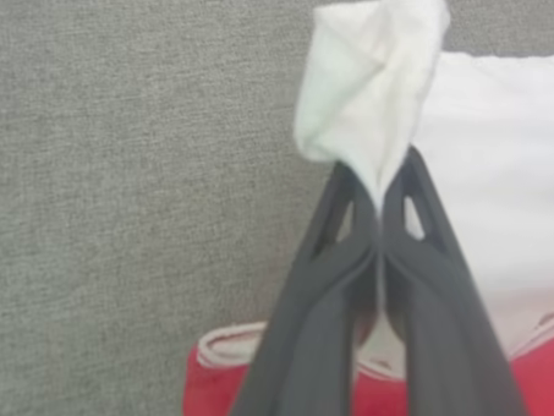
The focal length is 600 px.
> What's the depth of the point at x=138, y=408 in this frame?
20.2 cm
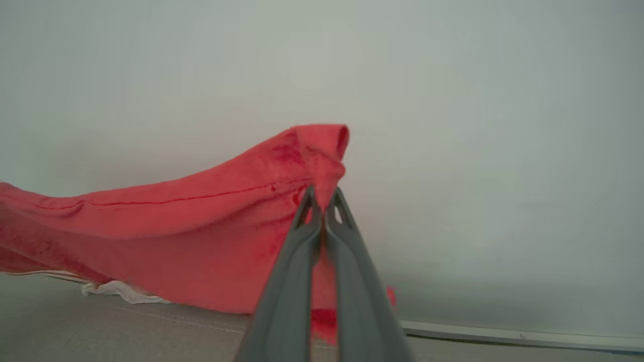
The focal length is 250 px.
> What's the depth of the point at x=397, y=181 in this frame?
27.9 cm
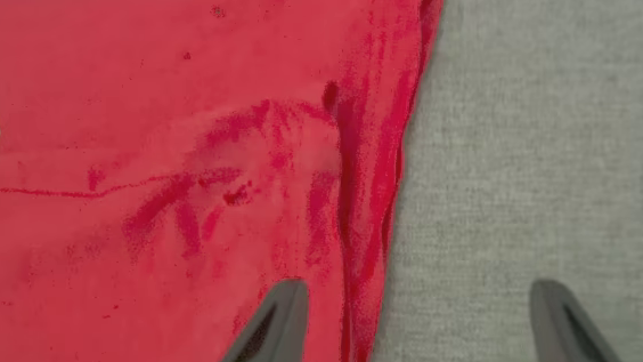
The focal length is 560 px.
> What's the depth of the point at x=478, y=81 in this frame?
17.6 cm
